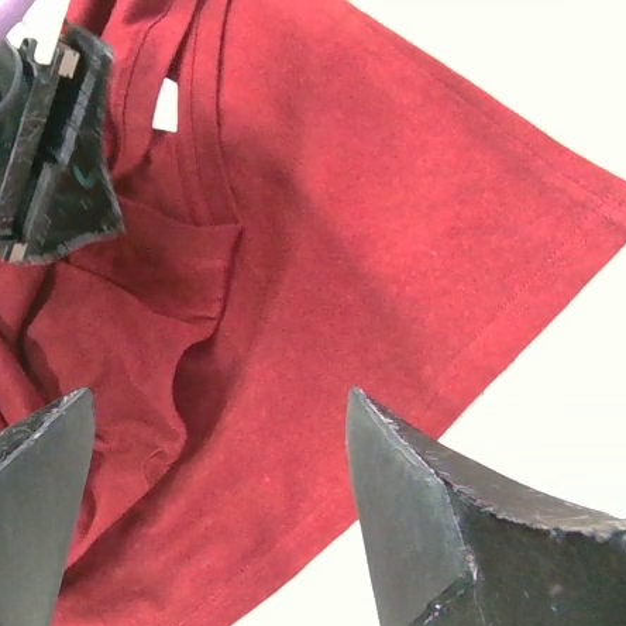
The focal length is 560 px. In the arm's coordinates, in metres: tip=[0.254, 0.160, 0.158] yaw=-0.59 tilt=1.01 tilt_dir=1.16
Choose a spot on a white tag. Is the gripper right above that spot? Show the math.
White tag: pixel (167, 105)
Where the gripper would land: (307, 400)
Error right in the image ≈ -0.080 m
Error up in the image ≈ 0.173 m
Image right, in the arm's axes = (cos(yaw), sin(yaw)) = (cos(-0.59), sin(-0.59)) = (0.831, -0.556)
Image up, in the arm's axes = (-sin(yaw), cos(yaw)) = (0.556, 0.831)
Move = error right × image right + error up × image up = -0.080 × (0.831, -0.556) + 0.173 × (0.556, 0.831) = (0.030, 0.188) m
New position = tip + move = (0.254, 0.160) + (0.030, 0.188) = (0.284, 0.348) m
Length of the move = √(0.030² + 0.188²) = 0.190 m
Lined up (within 0.02 m)? 0.190 ≥ 0.02, so no
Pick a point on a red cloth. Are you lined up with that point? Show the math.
Red cloth: pixel (348, 222)
Where the gripper would land: (307, 400)
Error right in the image ≈ 0.023 m
Error up in the image ≈ 0.093 m
Image right, in the arm's axes = (cos(yaw), sin(yaw)) = (cos(-0.59), sin(-0.59)) = (0.831, -0.556)
Image up, in the arm's axes = (-sin(yaw), cos(yaw)) = (0.556, 0.831)
Move = error right × image right + error up × image up = 0.023 × (0.831, -0.556) + 0.093 × (0.556, 0.831) = (0.071, 0.064) m
New position = tip + move = (0.254, 0.160) + (0.071, 0.064) = (0.325, 0.224) m
Length of the move = √(0.071² + 0.064²) = 0.096 m
Lined up (within 0.02 m)? 0.096 ≥ 0.02, so no
